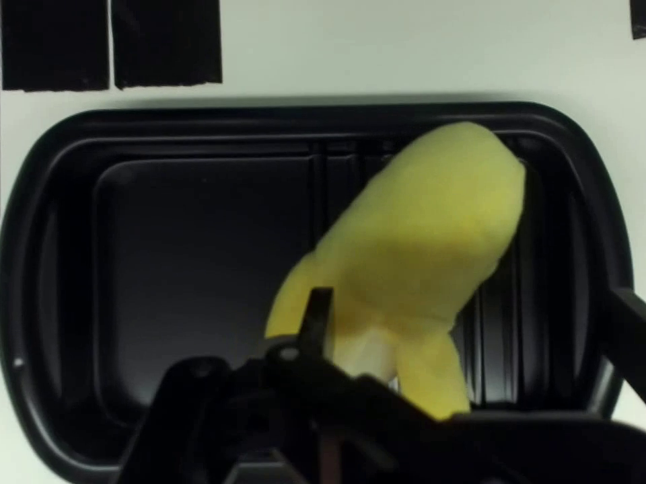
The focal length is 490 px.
Seen from the camera, the spot at (589, 251) lies at a depth of 190 mm.
Along the optical axis, the spot at (210, 323) is offset behind the spot at (546, 147) by 38 mm.
The spot at (227, 230) has a depth from the camera of 229 mm.
The distance between the lens and the spot at (442, 396) is 166 mm.
Of the two, the spot at (393, 175) and the spot at (173, 138), the farther is the spot at (173, 138).
